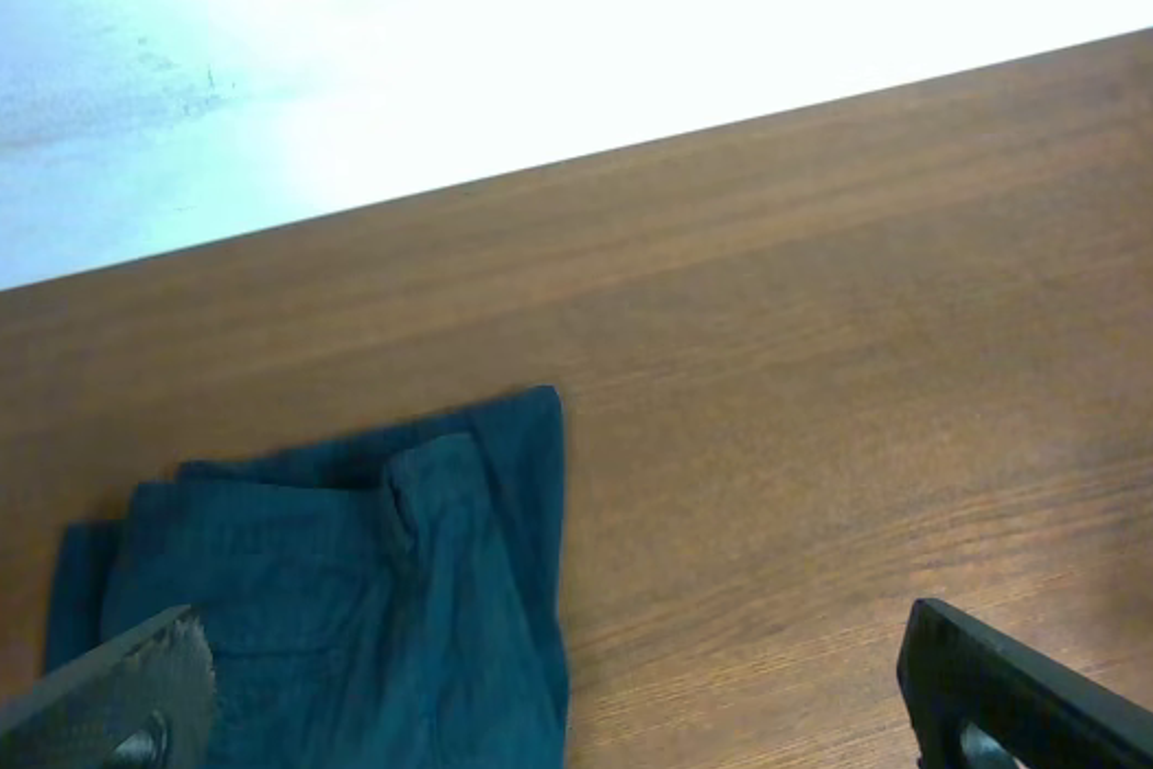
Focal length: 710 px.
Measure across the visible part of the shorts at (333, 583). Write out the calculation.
True size ≈ 31.2 cm
Endpoints: (55, 583), (557, 583)
Apparent size = 557 - 55 = 502 px
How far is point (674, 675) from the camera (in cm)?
39.8
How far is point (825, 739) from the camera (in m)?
0.376
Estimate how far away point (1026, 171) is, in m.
0.587
